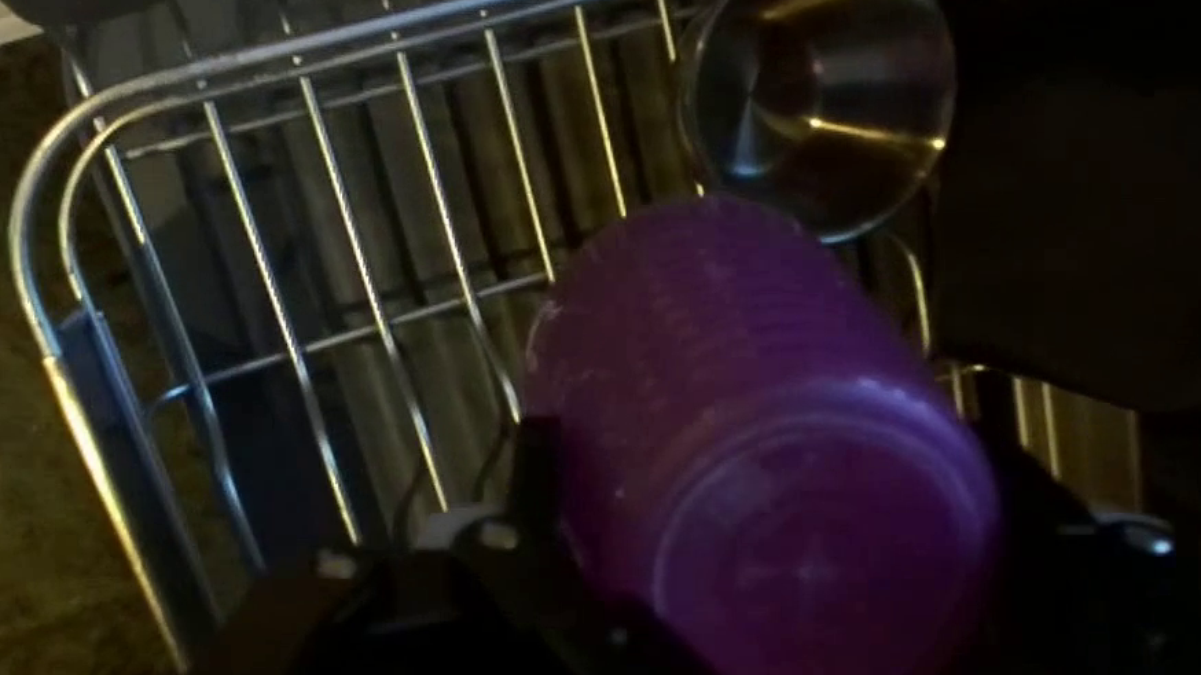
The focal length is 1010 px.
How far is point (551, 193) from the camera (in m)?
0.357
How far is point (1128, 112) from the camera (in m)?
0.287
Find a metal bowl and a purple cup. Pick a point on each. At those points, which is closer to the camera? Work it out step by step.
Metal bowl: pixel (819, 72), depth ≈ 34.0 cm
Purple cup: pixel (783, 505), depth ≈ 13.5 cm
Comparison: 13.5 < 34.0
Closer to the camera: purple cup
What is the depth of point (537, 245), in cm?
35.9
